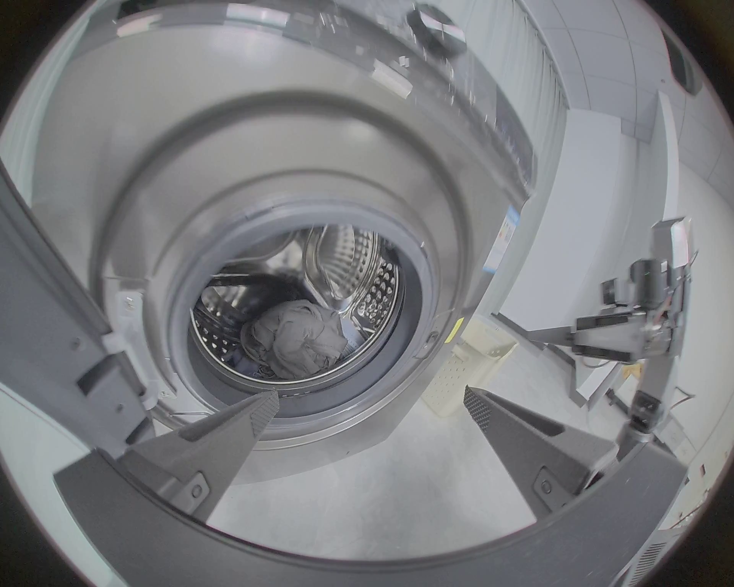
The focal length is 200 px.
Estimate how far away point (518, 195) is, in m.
0.241
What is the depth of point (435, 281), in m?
0.251
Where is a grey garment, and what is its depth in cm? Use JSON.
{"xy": [299, 339], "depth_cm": 34.3}
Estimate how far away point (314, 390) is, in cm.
32.9
